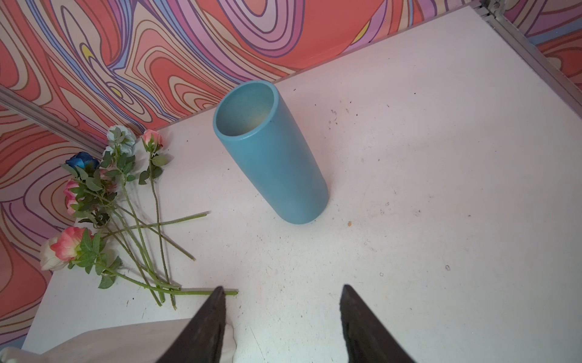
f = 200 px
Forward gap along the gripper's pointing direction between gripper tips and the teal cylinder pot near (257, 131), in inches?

4.5 inches

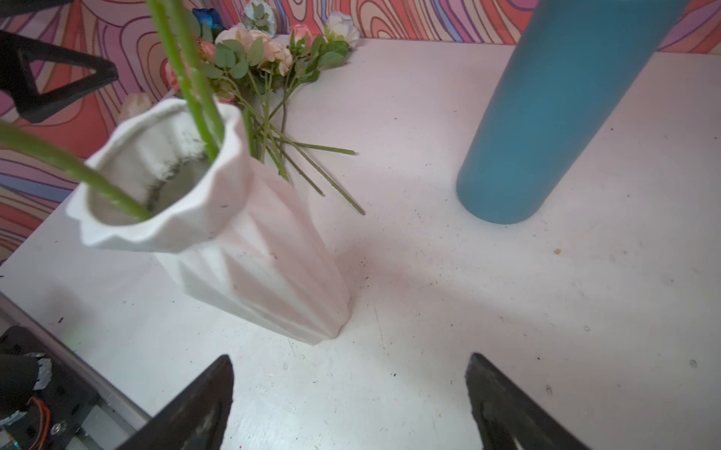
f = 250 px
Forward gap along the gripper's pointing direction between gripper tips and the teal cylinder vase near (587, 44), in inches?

4.9 inches

